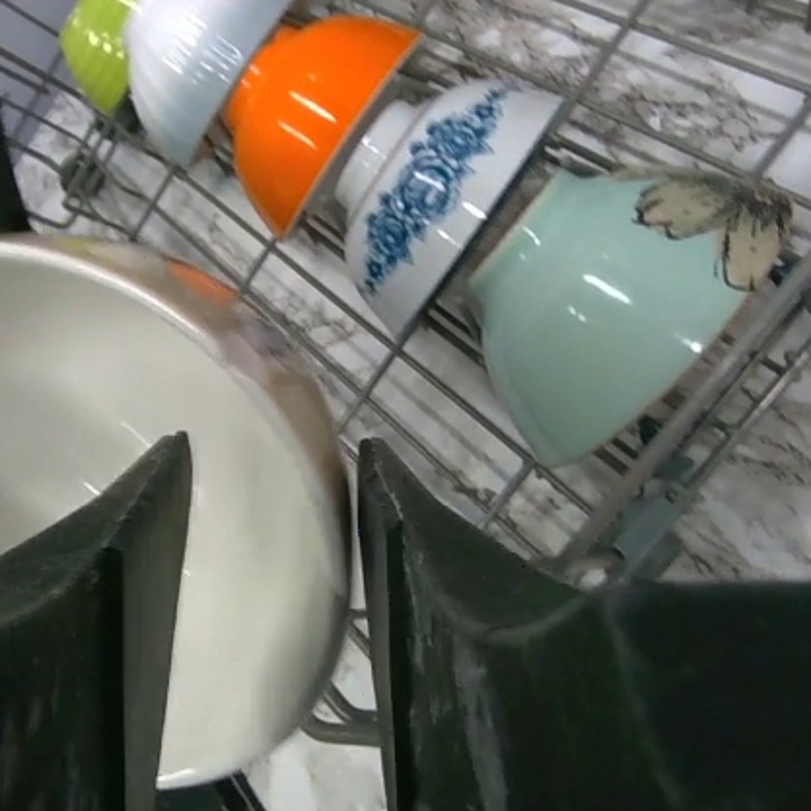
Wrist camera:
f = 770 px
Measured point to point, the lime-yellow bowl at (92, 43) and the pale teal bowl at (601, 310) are 37.0 centimetres apart.
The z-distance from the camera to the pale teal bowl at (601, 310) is 22.7 centimetres.
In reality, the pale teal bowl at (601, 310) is 7.0 centimetres wide.
